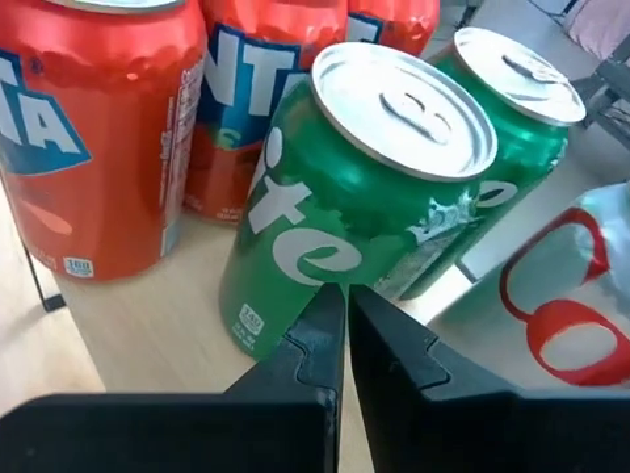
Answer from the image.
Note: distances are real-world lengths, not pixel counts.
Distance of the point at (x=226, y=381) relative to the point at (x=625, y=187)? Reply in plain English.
Straight line: 160 mm.
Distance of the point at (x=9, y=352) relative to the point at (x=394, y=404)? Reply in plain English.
Straight line: 311 mm.
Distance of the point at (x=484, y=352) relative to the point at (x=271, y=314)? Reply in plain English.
Straight line: 83 mm.
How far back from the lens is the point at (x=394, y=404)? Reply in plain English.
Somewhere near 69 mm.
